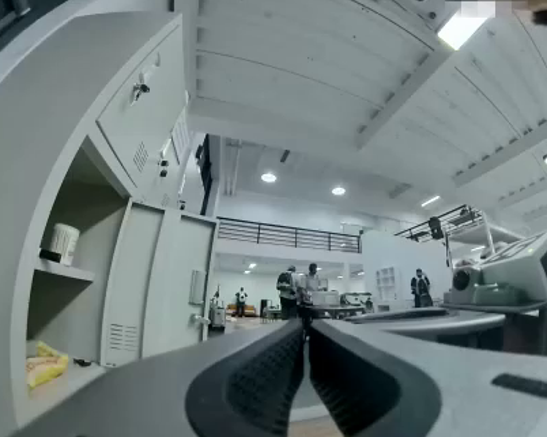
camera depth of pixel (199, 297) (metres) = 0.54
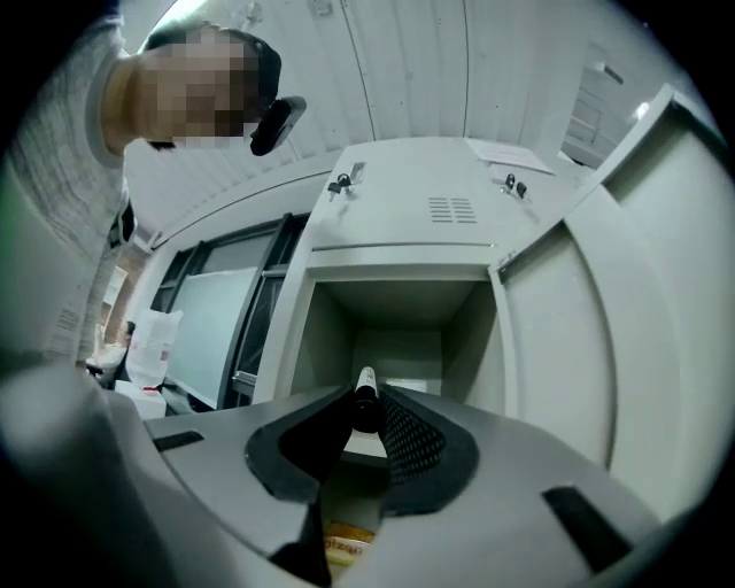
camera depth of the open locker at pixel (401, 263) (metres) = 0.21
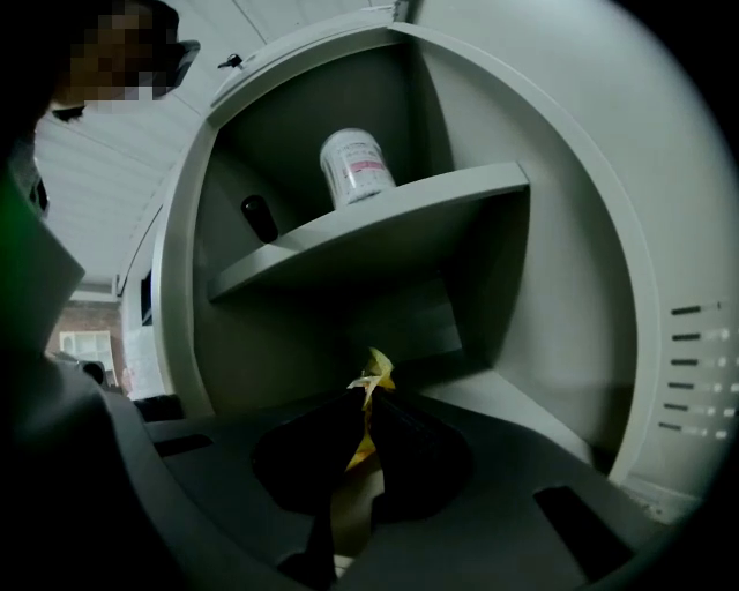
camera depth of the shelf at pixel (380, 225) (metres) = 0.11
